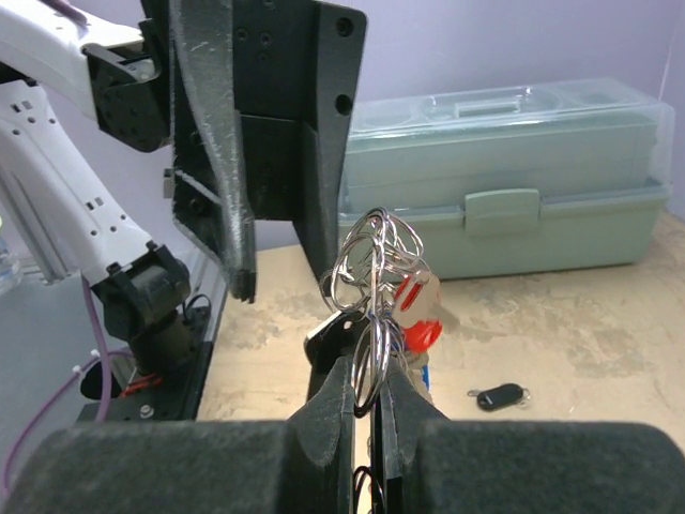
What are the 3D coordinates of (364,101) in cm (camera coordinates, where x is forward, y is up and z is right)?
(72.7, 24.3, 3.5)

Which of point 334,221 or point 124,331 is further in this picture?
point 124,331

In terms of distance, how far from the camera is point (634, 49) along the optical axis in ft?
2.31

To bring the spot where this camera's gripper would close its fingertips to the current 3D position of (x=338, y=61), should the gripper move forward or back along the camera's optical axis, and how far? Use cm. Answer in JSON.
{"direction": "forward", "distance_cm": 4.7}

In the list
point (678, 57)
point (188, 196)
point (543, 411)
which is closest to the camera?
point (188, 196)

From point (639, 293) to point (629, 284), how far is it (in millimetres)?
22

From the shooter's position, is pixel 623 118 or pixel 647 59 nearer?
pixel 623 118

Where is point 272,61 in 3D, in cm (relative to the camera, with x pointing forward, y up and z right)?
(20.2, 8.4, -3.0)

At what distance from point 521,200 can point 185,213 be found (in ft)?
1.44

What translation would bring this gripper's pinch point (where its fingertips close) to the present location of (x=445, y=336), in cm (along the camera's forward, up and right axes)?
(40.2, -6.7, 11.6)

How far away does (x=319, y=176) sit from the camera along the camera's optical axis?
0.596ft

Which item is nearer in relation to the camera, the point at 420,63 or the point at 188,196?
the point at 188,196

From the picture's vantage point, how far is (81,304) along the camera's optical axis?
2.377ft

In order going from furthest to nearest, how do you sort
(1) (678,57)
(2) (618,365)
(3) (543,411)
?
(1) (678,57), (2) (618,365), (3) (543,411)

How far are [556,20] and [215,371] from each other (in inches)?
27.23

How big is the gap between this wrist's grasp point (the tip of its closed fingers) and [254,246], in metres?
0.05

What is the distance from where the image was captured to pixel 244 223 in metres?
0.16

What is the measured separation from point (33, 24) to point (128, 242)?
0.21 metres

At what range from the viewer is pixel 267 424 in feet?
0.12

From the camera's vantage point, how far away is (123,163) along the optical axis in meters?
0.76

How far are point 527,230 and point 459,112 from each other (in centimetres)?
17.2

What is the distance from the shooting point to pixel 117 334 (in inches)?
20.12

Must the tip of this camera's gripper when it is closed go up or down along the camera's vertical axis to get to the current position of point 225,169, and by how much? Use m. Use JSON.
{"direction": "up", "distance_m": 0.059}

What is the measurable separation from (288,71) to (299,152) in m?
0.04

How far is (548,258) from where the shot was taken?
1.975 feet

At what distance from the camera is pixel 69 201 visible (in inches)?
18.01

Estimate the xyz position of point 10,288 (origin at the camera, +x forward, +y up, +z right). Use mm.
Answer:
(796, -52, -545)
